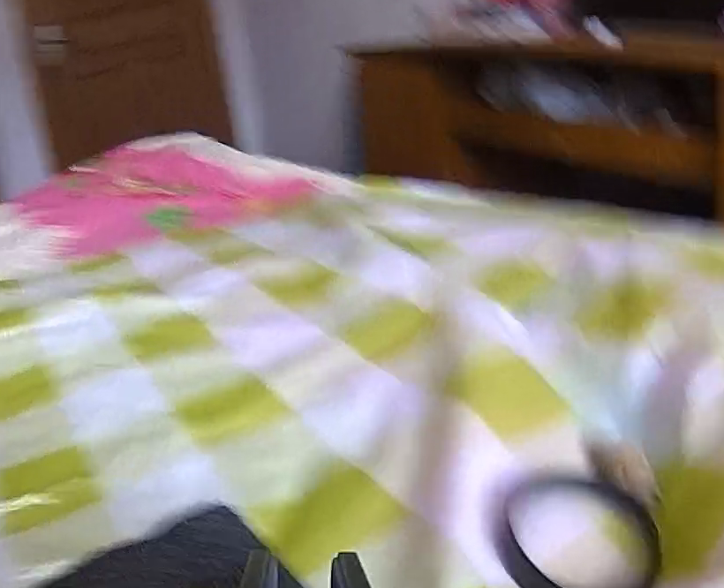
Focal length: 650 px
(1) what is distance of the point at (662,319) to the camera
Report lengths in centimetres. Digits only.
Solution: 33.6
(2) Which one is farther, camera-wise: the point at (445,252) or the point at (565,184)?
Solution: point at (565,184)
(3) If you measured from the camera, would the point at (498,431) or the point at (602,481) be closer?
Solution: point at (602,481)
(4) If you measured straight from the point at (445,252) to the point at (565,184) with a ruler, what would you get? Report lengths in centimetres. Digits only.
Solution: 73.3
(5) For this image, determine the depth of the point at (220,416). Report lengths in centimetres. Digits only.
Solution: 34.8
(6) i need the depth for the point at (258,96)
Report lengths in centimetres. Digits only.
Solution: 298.5
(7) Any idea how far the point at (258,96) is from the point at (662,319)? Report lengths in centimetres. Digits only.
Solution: 288.4
